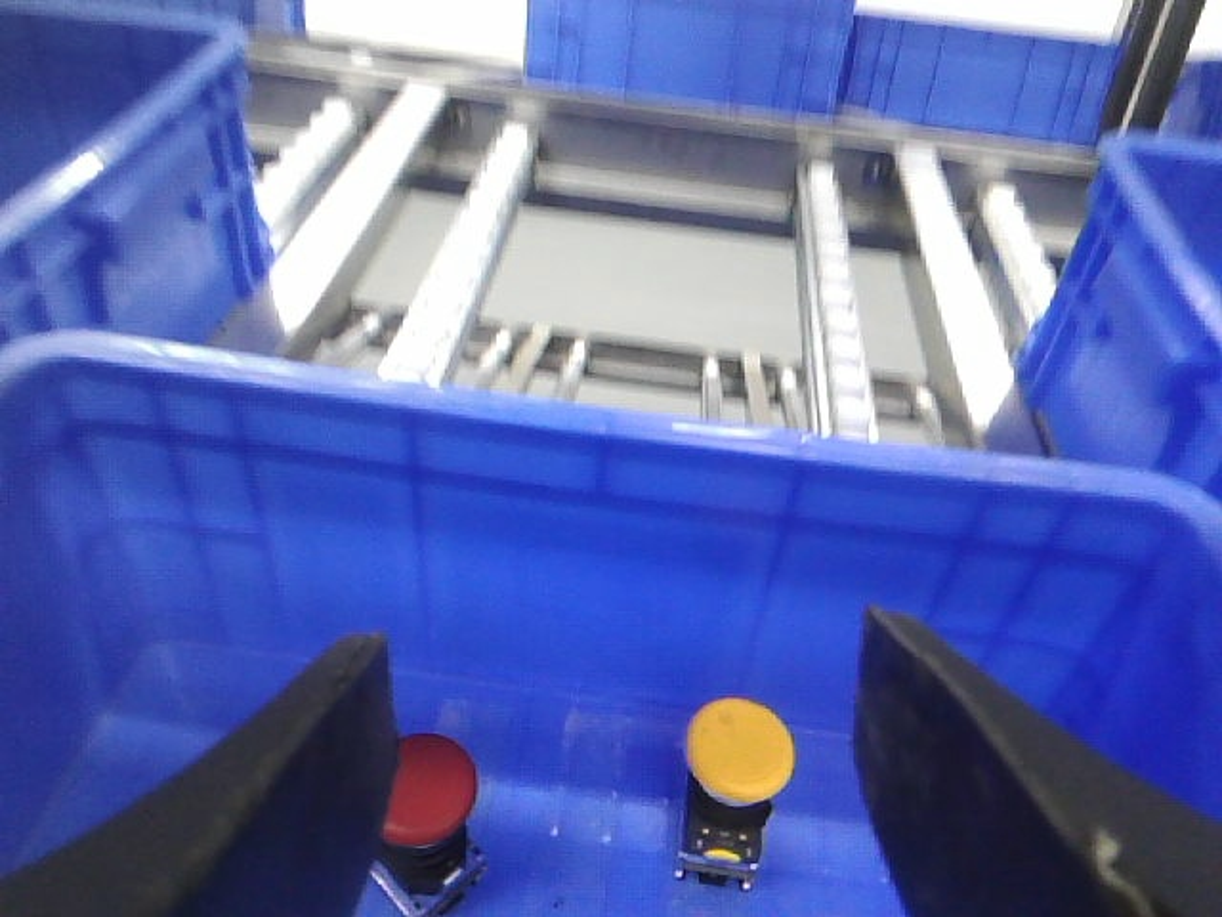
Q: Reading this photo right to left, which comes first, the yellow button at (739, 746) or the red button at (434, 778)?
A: the yellow button
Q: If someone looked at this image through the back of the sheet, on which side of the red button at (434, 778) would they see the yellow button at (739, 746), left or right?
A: left
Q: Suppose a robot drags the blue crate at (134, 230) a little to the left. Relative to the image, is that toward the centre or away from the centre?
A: away from the centre
